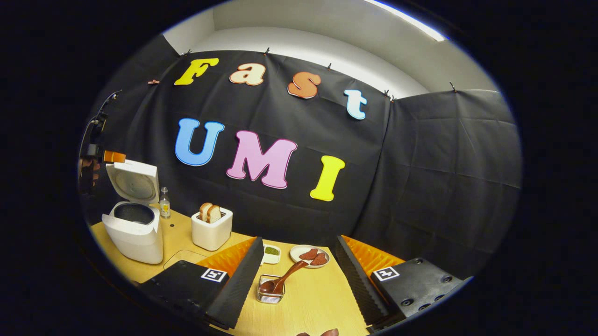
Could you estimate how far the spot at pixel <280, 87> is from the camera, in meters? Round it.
0.82 m
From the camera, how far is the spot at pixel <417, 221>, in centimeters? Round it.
60 cm
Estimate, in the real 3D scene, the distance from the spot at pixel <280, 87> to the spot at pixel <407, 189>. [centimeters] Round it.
107 cm
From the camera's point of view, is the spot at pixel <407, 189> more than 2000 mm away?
no
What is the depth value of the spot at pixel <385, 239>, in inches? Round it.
28 in
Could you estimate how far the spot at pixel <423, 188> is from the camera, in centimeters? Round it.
64 cm
